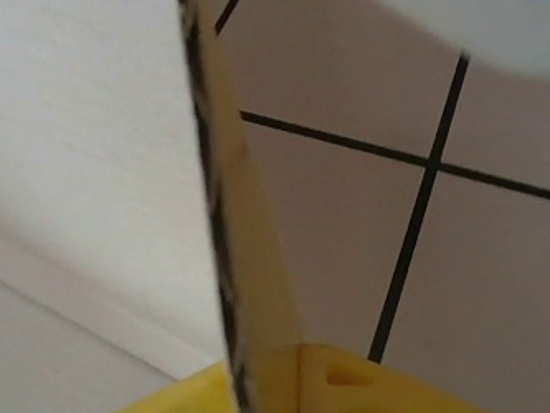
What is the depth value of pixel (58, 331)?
0.207 m

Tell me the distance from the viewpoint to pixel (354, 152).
0.230 m

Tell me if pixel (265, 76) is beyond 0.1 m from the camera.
yep

